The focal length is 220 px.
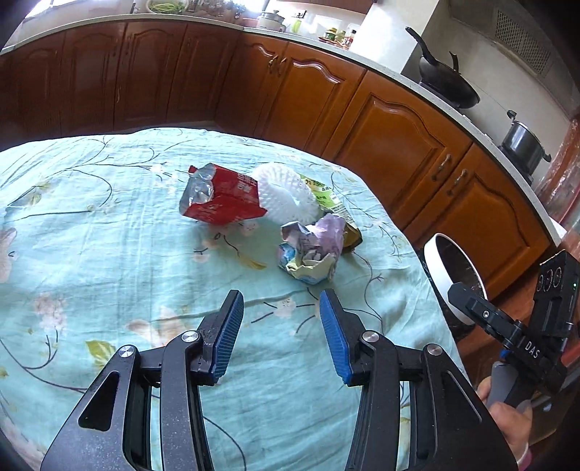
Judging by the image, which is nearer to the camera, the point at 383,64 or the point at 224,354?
the point at 224,354

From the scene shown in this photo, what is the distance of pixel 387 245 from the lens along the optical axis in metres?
0.315

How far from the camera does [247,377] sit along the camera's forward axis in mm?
138

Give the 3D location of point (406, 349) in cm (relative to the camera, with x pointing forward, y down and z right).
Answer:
(7.2, 4.5, 5.2)

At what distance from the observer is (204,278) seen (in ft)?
0.592

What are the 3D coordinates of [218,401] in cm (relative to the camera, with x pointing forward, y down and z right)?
(11.8, 11.2, -4.1)

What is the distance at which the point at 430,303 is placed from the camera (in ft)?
0.857

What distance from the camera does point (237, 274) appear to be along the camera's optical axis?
19.5 cm

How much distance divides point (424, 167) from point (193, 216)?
0.726 m

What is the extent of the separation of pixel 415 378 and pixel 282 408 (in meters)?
0.110

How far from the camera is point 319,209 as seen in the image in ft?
0.813

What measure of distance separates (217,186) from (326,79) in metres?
0.859

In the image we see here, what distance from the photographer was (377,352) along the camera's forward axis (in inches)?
2.64

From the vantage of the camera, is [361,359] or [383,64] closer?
[361,359]

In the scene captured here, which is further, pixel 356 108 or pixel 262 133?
pixel 262 133

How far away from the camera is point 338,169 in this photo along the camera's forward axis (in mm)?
423

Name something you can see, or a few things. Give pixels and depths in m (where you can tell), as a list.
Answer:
- wok (446,80)
- torn red pouch (221,203): 0.190 m
- green packet (326,196): 0.276 m
- white foam fruit net (286,196)
- pot (522,141)
- crumpled paper wad (312,250): 0.186 m

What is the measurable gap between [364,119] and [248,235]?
2.370 ft
